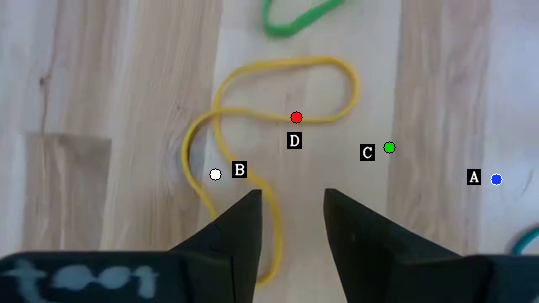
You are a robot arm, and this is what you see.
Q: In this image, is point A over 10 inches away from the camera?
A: No
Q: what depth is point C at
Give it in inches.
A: The scene depth at point C is 5.1 inches.
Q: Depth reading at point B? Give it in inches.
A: Along the camera's viewing axis, point B is 5.0 inches out.
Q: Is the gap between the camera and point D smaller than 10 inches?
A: Yes
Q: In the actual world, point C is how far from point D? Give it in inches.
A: A straight line from point C to point D would be 1.9 inches long.
